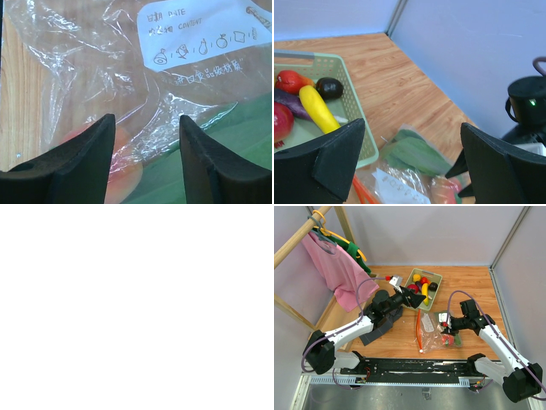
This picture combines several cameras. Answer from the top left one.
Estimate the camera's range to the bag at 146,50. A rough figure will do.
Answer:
19 centimeters
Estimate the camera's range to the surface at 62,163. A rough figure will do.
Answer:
8 centimeters
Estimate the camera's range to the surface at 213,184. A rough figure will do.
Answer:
6 centimeters
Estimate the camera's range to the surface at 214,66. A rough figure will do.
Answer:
19 centimeters
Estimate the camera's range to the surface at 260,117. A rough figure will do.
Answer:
21 centimeters
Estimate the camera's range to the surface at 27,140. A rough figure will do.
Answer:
26 centimeters
